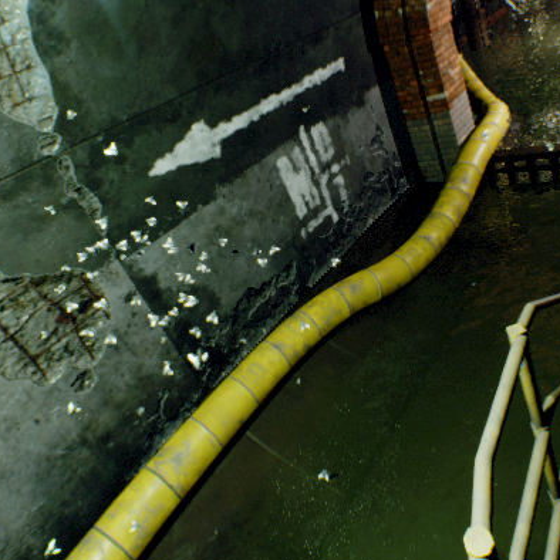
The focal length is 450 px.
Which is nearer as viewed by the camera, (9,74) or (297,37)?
(9,74)

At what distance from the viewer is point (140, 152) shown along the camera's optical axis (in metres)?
3.79

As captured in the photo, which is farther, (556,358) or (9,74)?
(556,358)

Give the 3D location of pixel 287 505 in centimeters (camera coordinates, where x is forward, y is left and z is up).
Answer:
(394, -9, -179)

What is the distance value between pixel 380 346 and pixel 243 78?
310 centimetres

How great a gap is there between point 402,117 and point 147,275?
446cm

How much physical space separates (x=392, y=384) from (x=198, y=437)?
6.01 feet

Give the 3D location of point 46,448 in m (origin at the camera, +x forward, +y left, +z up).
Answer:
(3.62, 1.64, -1.17)

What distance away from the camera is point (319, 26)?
192 inches

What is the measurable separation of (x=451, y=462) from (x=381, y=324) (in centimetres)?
172

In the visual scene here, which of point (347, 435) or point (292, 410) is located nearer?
point (347, 435)

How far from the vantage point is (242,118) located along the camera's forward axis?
175 inches

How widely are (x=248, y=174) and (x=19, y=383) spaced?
8.45 ft

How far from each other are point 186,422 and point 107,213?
188 centimetres

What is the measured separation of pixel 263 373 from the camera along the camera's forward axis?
4.44 metres

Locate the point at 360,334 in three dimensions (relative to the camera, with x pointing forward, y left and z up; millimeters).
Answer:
(5084, -918, -582)

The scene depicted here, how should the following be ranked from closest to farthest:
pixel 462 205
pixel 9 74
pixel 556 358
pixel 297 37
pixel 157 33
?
pixel 9 74 → pixel 157 33 → pixel 556 358 → pixel 297 37 → pixel 462 205

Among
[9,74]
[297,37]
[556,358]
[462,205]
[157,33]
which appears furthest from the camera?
[462,205]

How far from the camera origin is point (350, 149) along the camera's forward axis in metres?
5.66

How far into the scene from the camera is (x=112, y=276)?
151 inches

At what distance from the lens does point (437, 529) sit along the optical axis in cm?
340

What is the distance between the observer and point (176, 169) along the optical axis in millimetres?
4061

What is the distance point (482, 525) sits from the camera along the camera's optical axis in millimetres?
1147
